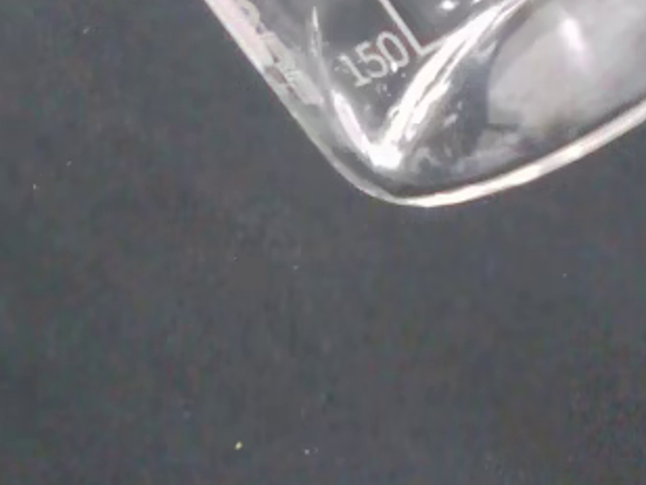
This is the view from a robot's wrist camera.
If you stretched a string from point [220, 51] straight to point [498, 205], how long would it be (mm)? About 85 mm apart.
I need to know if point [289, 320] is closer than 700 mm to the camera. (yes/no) Yes.
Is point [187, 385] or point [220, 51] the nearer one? It looks like point [187, 385] is nearer.
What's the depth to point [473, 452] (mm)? 290 mm or so.
